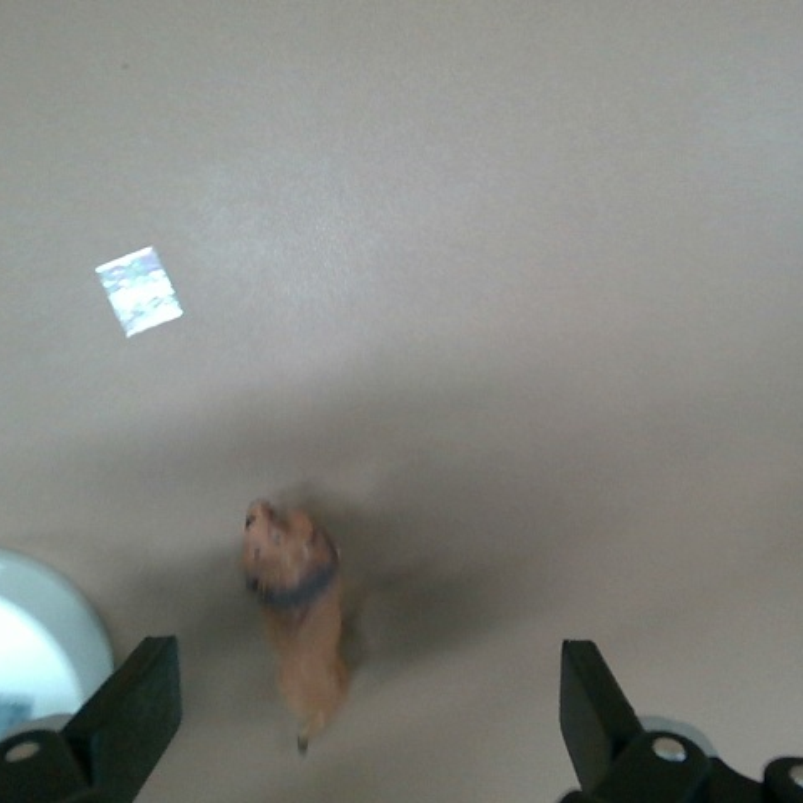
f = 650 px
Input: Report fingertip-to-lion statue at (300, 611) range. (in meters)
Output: 0.069 meters
